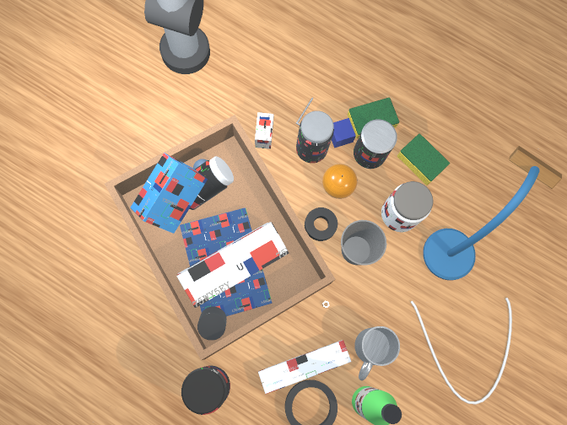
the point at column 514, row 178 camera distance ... 126.0 cm.
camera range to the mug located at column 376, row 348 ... 115.7 cm.
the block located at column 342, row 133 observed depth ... 122.6 cm.
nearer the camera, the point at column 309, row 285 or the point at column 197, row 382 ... The point at column 197, row 382.
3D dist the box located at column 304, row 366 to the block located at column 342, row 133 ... 49.3 cm.
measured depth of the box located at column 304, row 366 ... 111.2 cm.
